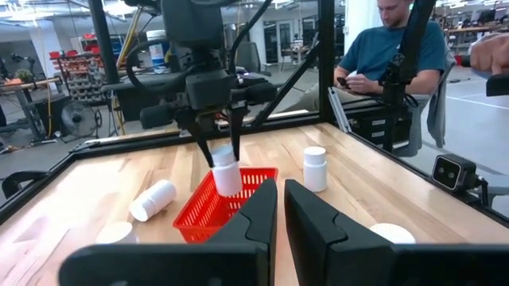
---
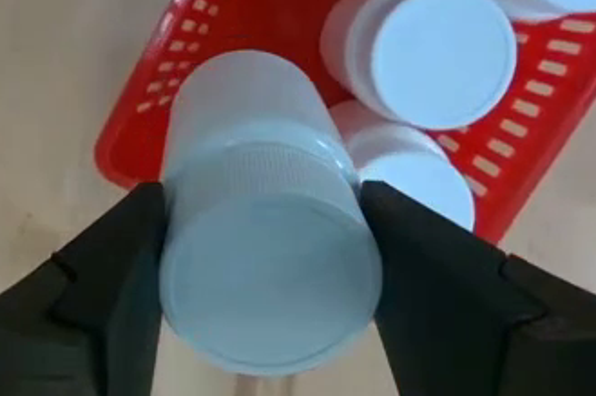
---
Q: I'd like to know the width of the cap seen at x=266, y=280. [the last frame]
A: Approx. 3.3 cm.
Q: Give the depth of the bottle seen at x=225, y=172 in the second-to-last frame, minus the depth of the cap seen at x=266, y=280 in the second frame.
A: 27.1 cm.
